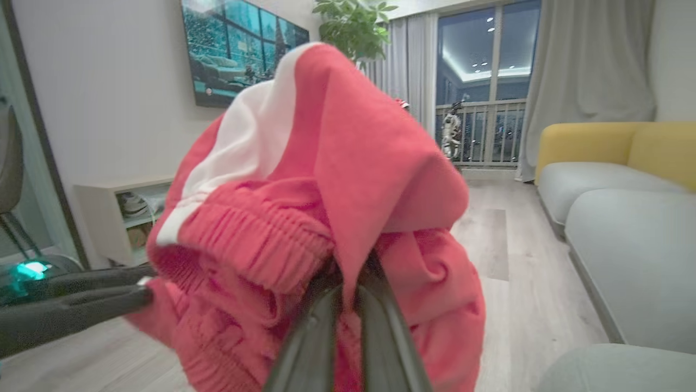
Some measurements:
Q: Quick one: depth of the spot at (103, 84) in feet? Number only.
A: 4.4
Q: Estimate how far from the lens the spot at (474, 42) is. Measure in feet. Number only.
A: 11.4
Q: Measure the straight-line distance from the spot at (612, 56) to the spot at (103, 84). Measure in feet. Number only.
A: 13.4
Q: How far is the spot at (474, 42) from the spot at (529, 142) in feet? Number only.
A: 4.9
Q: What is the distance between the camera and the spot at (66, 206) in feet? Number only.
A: 4.1
